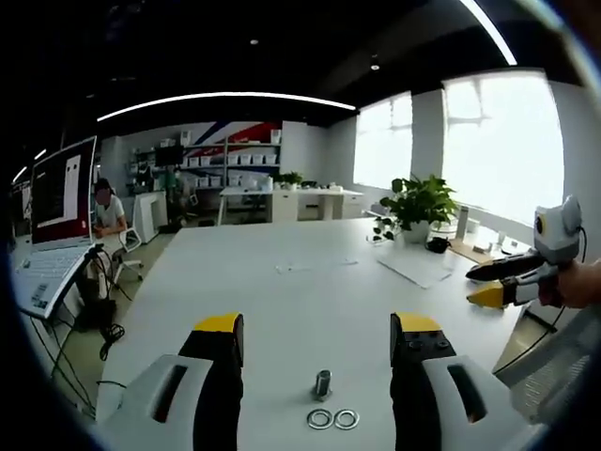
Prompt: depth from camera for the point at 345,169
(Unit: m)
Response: 4.90

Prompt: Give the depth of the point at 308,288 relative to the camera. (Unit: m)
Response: 0.53

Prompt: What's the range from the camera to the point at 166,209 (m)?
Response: 3.16

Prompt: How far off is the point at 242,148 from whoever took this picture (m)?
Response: 5.12

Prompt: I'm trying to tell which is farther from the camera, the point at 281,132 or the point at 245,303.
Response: point at 281,132

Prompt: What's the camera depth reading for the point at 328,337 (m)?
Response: 0.36

